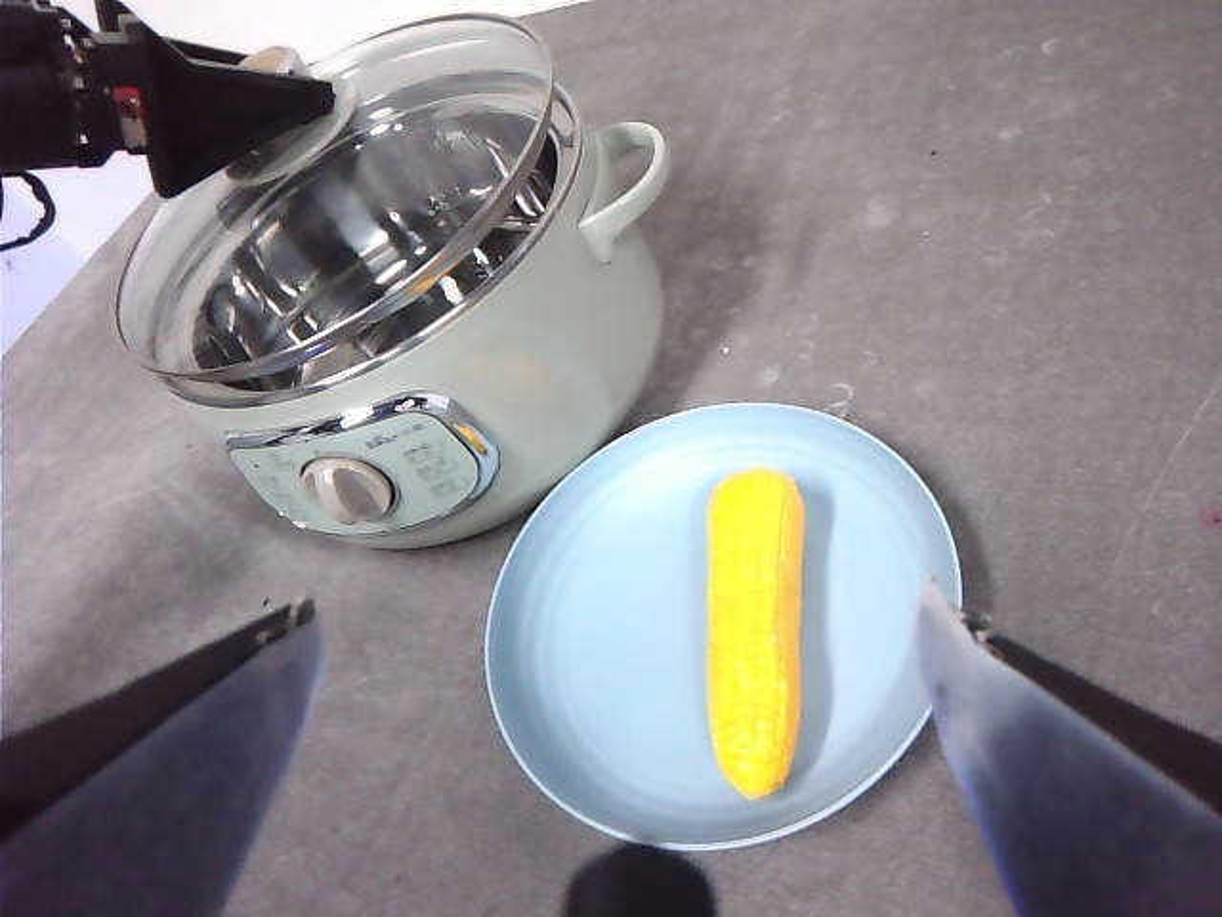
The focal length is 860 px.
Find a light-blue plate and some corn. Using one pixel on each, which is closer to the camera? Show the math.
Light-blue plate: pixel (596, 619), depth ≈ 39.1 cm
Corn: pixel (757, 514), depth ≈ 35.2 cm
Depths: 35.2 < 39.1
Answer: corn
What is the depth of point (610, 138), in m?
0.41
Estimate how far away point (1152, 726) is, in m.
0.09
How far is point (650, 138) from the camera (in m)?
0.40
